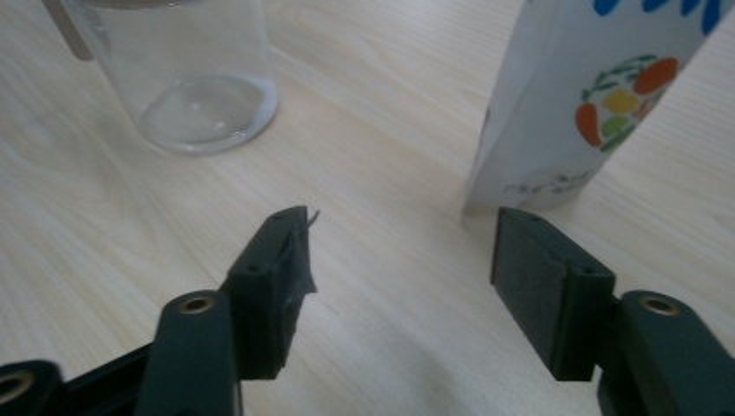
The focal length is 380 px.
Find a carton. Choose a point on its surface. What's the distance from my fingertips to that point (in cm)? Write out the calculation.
Where the fingertips would meet: pixel (396, 229), depth ≈ 11.2 cm
Carton: pixel (598, 96), depth ≈ 12.1 cm
Forward = object depth - fingertip depth = 12.1 - 11.2 = 0.9 cm
Right of the fingertips ≈ 6.6 cm
Down from the fingertips ≈ -4.3 cm
Distance = √(forward² + right² + down²) = √(0.9² + 6.6² + (-4.3)²) = 7.9 cm
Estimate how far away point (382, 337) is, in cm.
14.3
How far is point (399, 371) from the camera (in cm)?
13.6
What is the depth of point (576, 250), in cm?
7.7
